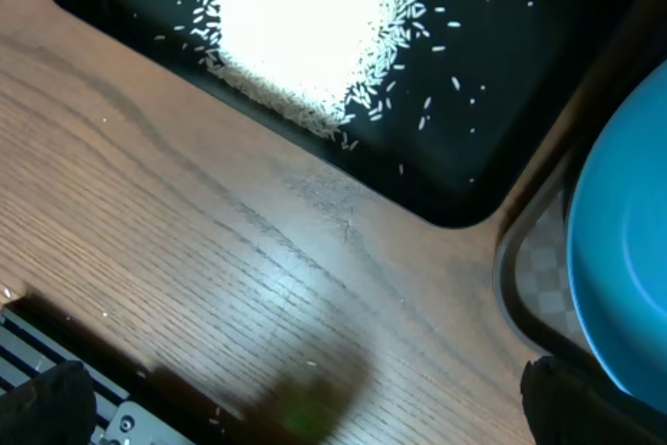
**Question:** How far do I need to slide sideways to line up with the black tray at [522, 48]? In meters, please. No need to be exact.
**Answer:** 0.11 meters right.

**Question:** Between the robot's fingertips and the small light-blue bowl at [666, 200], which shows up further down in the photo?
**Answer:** The robot's fingertips.

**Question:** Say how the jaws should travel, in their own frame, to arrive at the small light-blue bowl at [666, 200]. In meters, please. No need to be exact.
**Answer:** 0.18 meters right / 0.02 meters down / 0.15 meters forward.

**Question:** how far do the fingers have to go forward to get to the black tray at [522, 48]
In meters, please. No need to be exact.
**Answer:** 0.18 meters.

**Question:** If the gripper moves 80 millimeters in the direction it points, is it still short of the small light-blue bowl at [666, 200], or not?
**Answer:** Yes.

